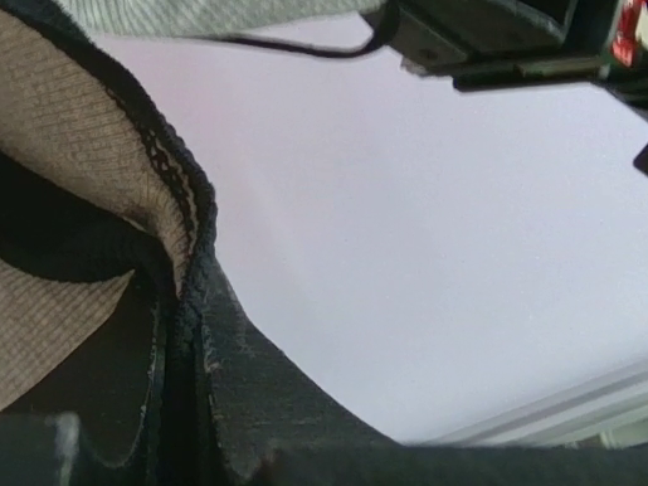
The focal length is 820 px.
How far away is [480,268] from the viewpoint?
0.683 metres

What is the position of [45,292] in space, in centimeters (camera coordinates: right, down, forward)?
(-4.8, 0.9, 13.6)

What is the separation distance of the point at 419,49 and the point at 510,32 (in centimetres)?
3.2

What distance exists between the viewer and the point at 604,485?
35mm

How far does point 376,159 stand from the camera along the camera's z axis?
60.9cm

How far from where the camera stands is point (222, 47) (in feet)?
1.766

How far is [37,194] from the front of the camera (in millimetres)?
132

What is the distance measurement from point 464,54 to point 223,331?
15.0cm

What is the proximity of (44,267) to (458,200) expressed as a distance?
0.534 meters

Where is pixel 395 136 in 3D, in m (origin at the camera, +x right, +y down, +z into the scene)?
(0.049, -0.077, 0.602)

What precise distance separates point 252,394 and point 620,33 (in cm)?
16.0

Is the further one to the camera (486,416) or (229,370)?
(486,416)

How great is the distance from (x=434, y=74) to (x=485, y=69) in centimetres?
1.8

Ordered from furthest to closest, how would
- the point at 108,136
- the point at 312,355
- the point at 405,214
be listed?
the point at 312,355, the point at 405,214, the point at 108,136

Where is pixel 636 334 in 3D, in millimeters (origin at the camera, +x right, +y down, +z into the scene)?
(259, 75, 756)

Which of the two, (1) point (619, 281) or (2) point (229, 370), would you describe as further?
(1) point (619, 281)

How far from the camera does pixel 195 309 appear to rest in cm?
11.0

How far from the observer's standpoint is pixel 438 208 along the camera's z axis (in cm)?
64.4

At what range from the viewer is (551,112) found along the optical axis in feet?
2.022

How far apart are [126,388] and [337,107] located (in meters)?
0.508

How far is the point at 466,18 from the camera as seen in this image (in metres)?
0.211

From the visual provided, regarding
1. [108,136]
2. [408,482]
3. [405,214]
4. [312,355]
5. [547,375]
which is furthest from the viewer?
[547,375]

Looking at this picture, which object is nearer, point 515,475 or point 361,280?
point 515,475
